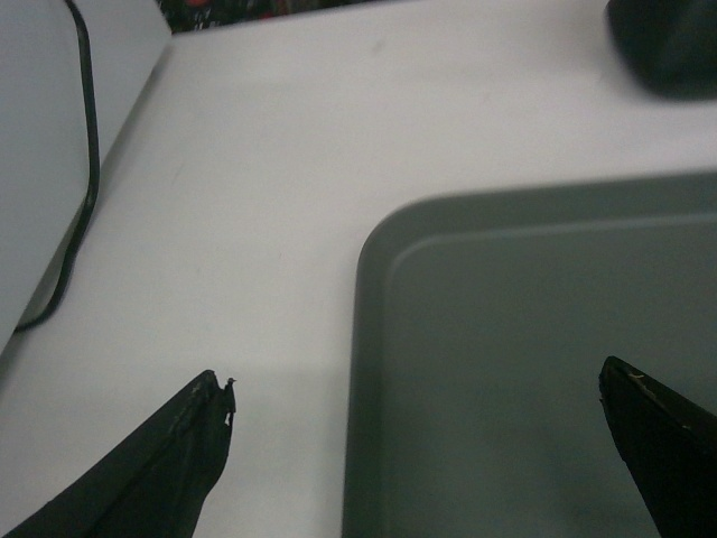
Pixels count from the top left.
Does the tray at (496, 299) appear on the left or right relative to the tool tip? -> right
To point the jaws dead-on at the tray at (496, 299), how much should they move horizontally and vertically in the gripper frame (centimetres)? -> right: 4.2, down: 2.5
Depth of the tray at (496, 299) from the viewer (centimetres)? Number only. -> 17.2
